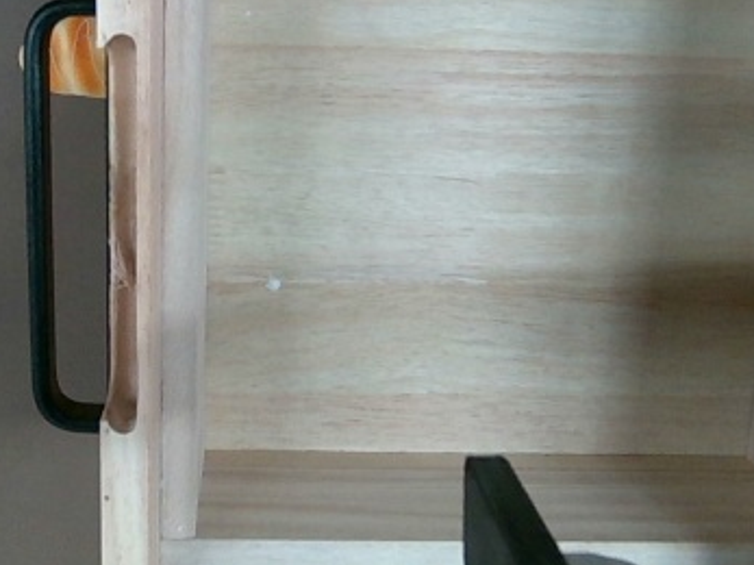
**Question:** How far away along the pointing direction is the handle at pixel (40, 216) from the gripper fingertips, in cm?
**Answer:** approx. 15.4 cm

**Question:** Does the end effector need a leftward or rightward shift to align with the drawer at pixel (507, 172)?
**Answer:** right

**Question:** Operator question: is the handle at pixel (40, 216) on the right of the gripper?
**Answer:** no

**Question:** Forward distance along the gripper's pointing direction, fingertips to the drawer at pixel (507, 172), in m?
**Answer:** approx. 0.211 m

